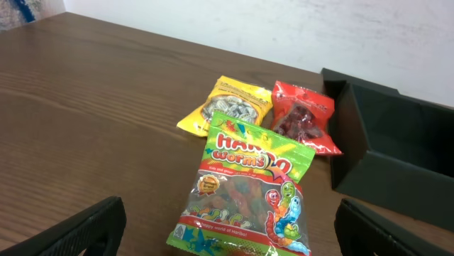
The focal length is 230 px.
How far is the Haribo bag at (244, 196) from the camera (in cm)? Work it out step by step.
Actual size ≈ 12.9 cm
Endpoints: (196, 178), (304, 219)
Size in pixels = sqrt((304 - 196)^2 + (219 - 178)^2) = 116 px
Distance from the camera = focal length * actual size / size in pixels = 230 * 12.9 / 116 = 25.6 cm
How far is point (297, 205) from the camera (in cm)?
25.4
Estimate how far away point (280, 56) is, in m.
0.617
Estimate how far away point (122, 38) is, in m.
0.551
